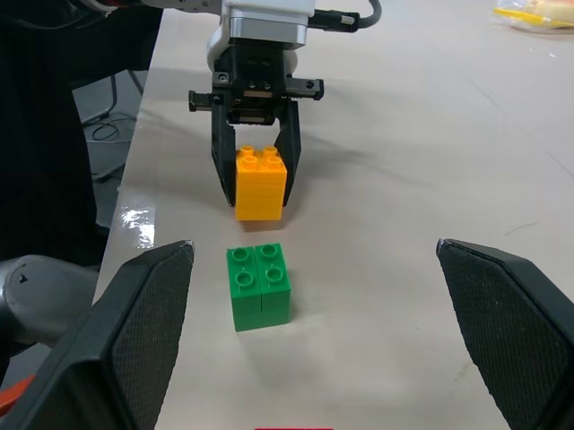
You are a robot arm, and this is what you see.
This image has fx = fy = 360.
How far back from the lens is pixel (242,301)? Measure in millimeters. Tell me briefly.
The camera sees pixel (242,301) at a depth of 171 mm.
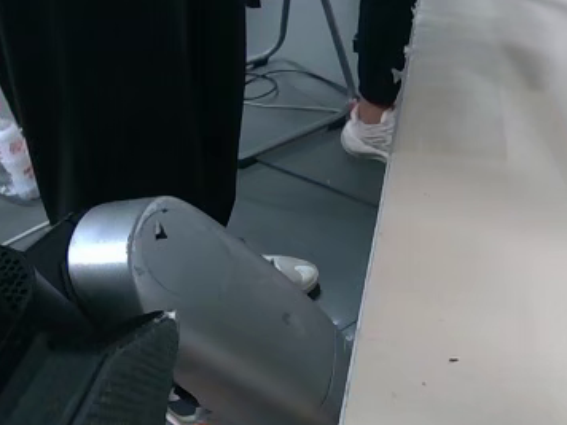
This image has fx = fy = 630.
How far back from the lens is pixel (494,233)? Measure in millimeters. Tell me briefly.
The camera sees pixel (494,233) at a depth of 140 mm.
